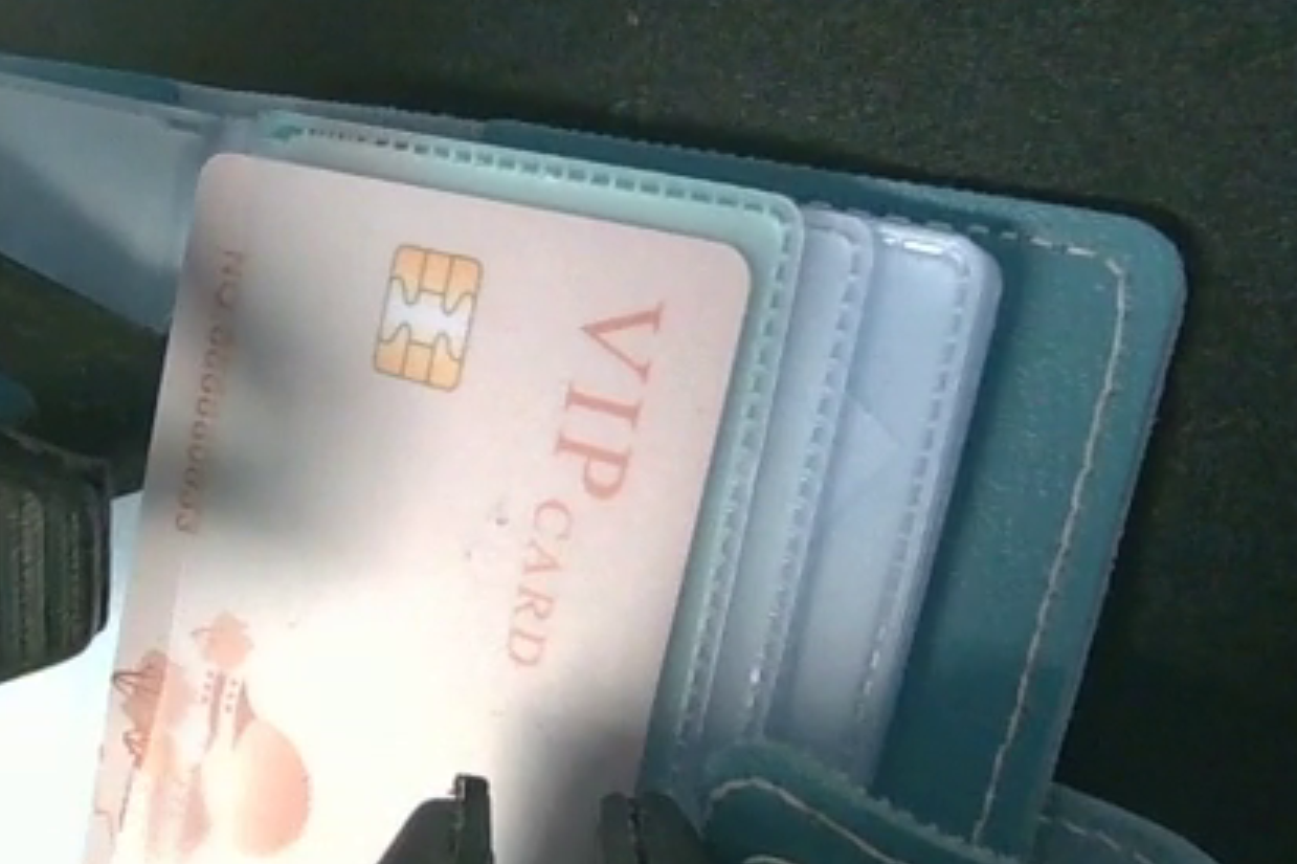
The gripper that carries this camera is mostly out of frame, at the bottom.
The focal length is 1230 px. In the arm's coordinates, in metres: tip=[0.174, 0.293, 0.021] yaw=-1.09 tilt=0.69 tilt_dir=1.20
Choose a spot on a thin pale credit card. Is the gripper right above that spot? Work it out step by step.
Thin pale credit card: at (441, 406)
Going straight down, the gripper lands at: (551, 858)
Offset right in the picture ≈ -0.010 m
Offset up in the picture ≈ 0.036 m
Picture right, in the arm's axes = (cos(yaw), sin(yaw)) = (cos(-1.09), sin(-1.09)) = (0.462, -0.887)
Picture up, in the arm's axes = (-sin(yaw), cos(yaw)) = (0.887, 0.462)
Move = offset right × picture right + offset up × picture up = -0.010 × (0.462, -0.887) + 0.036 × (0.887, 0.462) = (0.027, 0.026) m
Goal = tip + move = (0.174, 0.293) + (0.027, 0.026) = (0.201, 0.319) m
Length of the move = √(0.027² + 0.026²) = 0.037 m
Lined up (within 0.02 m)? 0.037 ≥ 0.02, so no
